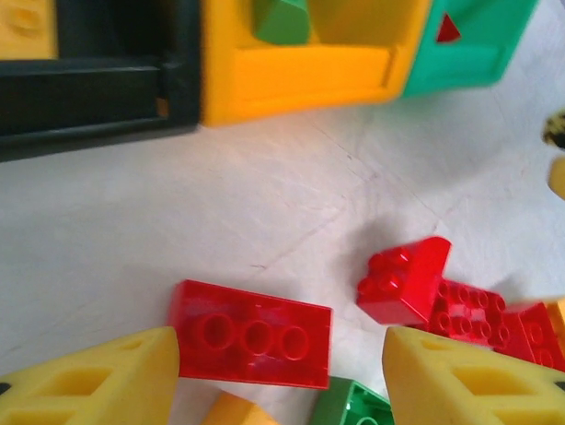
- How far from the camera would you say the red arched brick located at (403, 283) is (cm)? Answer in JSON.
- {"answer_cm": 16.7}
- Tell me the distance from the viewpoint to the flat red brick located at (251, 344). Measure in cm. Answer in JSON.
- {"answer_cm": 13.4}
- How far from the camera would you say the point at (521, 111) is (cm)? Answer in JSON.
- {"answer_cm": 34.4}
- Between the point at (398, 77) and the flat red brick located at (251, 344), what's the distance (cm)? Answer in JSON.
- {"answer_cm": 15.4}
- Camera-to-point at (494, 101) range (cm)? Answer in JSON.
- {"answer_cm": 32.4}
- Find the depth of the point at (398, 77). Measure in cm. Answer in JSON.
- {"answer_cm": 19.4}
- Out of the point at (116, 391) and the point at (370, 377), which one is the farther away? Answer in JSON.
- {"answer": "point at (370, 377)"}
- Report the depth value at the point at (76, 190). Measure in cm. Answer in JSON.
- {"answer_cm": 13.9}
